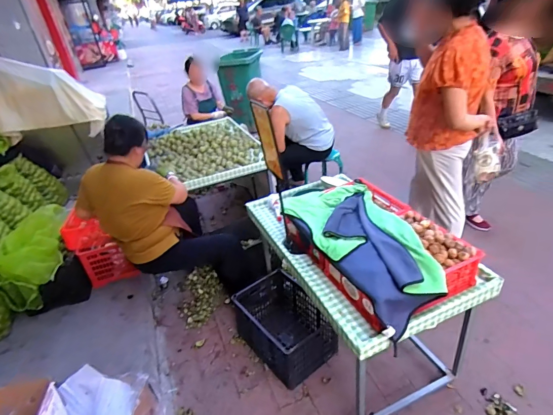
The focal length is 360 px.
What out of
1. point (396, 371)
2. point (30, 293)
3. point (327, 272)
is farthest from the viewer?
point (30, 293)

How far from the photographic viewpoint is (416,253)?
1.159 m

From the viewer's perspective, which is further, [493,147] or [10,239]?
[10,239]

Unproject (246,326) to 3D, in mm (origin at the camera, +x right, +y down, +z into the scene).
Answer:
(-166, 656, 1963)

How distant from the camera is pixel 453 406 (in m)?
1.507

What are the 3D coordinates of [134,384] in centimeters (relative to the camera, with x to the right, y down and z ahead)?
(-54.8, 68.6, 138.3)

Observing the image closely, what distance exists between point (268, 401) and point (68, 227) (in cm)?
149.5

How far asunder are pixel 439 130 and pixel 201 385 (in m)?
1.683

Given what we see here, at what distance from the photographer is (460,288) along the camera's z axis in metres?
1.241

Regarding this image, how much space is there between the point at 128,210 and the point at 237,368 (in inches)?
37.12

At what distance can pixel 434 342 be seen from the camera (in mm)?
1711

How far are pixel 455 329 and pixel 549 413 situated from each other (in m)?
0.441

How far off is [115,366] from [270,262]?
924 mm

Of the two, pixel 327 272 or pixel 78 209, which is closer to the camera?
pixel 327 272

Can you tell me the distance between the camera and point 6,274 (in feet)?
6.139

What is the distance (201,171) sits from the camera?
88.21 inches

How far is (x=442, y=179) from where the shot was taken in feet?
6.076

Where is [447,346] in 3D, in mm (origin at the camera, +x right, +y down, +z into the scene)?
(802, 652, 1676)

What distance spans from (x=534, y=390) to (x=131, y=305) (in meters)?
2.011

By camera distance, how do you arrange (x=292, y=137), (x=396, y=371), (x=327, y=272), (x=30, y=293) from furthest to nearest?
(x=292, y=137)
(x=30, y=293)
(x=396, y=371)
(x=327, y=272)

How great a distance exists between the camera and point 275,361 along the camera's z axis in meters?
1.644

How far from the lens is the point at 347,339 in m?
1.115
